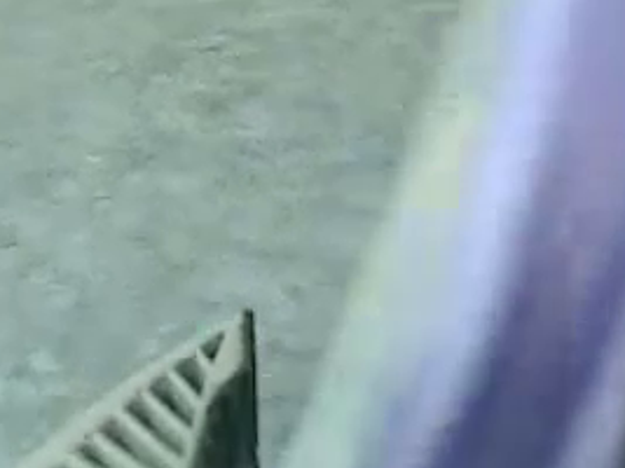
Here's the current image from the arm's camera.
Measured from the camera, the surface at [382, 193] is 34.8 centimetres away.
In this image, the depth of the surface at [125, 300] is roughly 31.5 centimetres.
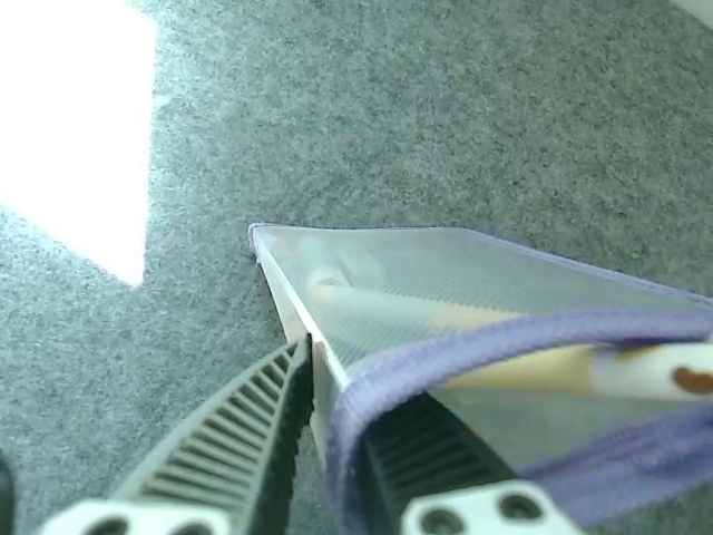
Measured from the camera, the surface at [671, 134] is 37.2 centimetres away.
In this image, the depth of the surface at [689, 70] is roughly 39.0 centimetres.
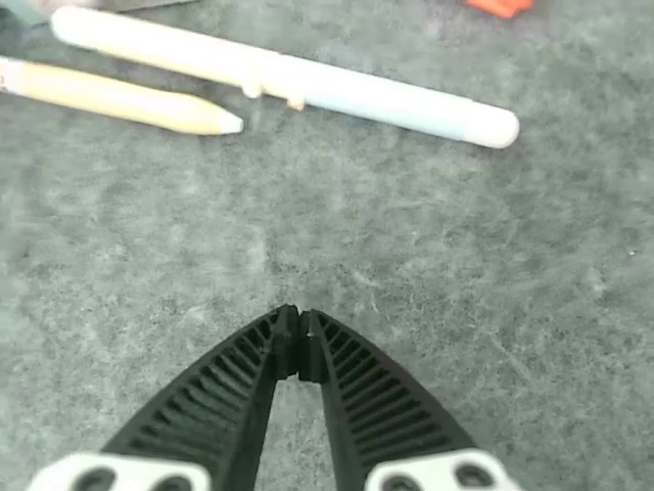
Measured from the camera, the white-and-blue pen at [286, 77] is 13.7 centimetres away.
In this image, the depth of the surface at [258, 351] is roughly 11.0 centimetres.
